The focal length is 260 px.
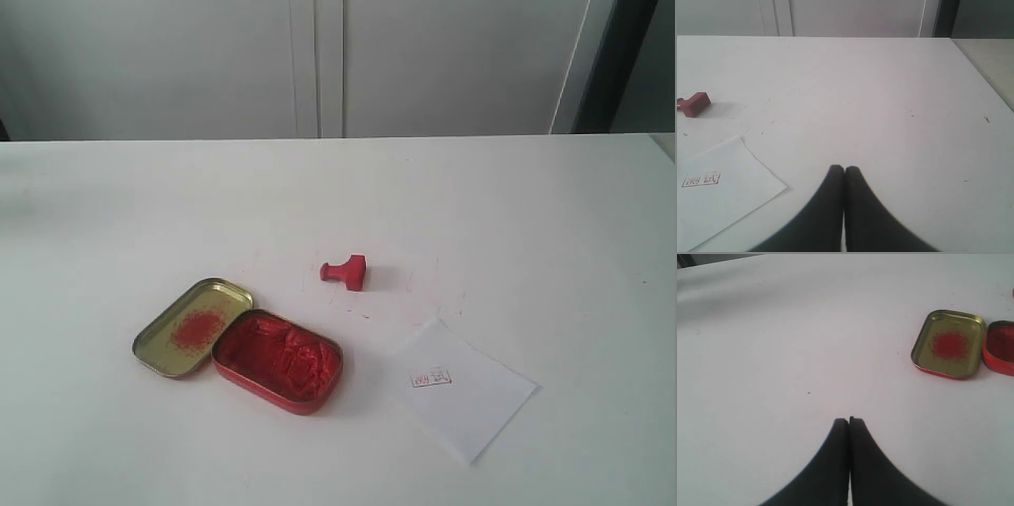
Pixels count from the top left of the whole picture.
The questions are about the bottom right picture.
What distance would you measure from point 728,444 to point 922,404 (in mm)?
249

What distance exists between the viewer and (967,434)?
293 millimetres

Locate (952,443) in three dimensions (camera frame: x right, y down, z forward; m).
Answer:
(0.120, 0.083, 0.289)

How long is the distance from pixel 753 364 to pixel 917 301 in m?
0.306

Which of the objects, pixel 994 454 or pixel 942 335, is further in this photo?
pixel 942 335

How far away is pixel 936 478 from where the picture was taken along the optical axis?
0.266 meters

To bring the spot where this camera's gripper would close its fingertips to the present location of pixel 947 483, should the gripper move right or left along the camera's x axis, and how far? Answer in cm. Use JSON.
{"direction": "right", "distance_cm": 10.1}

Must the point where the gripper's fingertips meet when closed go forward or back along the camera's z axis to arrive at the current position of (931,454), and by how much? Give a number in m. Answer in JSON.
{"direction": "forward", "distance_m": 0.165}

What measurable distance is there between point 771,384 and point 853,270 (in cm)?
34.3

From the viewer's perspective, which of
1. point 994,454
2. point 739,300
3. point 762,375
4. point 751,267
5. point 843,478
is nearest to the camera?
point 843,478

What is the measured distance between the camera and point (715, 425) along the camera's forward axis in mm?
349

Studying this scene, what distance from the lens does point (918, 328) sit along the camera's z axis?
1.387 ft

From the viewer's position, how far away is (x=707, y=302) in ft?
1.854

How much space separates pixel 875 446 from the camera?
88 mm

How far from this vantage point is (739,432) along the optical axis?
336mm

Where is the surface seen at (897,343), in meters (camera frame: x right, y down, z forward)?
(0.083, -0.039, 0.406)

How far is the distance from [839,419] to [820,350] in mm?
136

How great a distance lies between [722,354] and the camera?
0.443m

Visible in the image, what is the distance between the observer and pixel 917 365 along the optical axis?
36.2 centimetres

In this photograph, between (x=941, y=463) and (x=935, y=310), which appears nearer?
(x=941, y=463)

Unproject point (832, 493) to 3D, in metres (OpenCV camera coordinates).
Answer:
(-0.003, 0.030, 0.063)

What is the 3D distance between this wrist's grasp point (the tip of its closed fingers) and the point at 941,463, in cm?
19.9

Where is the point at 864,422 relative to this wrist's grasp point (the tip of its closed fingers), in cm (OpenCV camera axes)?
(2.3, 3.5, 20.1)

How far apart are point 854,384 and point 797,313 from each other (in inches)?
8.37

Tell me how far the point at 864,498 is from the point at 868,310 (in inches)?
17.25

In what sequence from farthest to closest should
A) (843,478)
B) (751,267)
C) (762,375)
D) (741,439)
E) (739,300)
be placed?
1. (751,267)
2. (739,300)
3. (762,375)
4. (741,439)
5. (843,478)

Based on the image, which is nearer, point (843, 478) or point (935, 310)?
point (843, 478)
